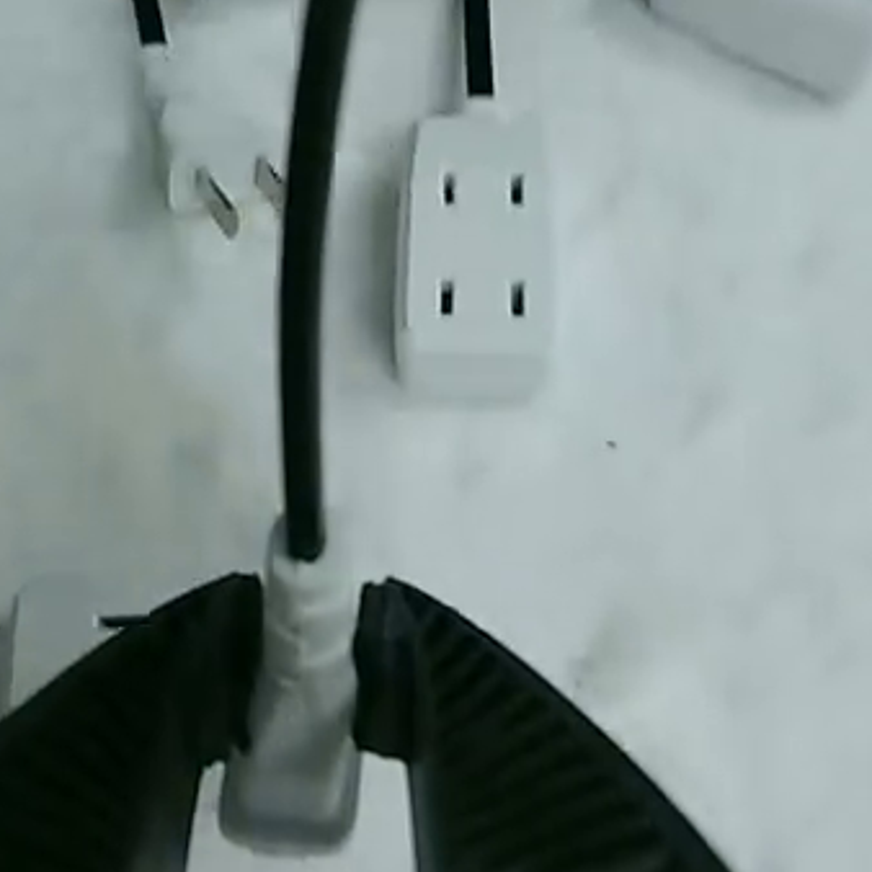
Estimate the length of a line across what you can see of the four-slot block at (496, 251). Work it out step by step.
True size ≈ 2.7 cm
Edge pixels: (398, 251), (550, 251)
Size in the image = 550 − 398 = 152 px
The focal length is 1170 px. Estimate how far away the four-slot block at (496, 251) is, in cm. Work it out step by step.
Distance = focal length × true size / size in the image = 1170 × 2.7 / 152 = 20.8 cm
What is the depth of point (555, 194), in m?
0.23
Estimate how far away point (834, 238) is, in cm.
22.5
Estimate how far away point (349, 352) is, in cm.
22.1
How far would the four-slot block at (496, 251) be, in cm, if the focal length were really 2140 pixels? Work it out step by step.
Distance = focal length × true size / size in the image = 2140 × 2.7 / 152 = 38.0 cm
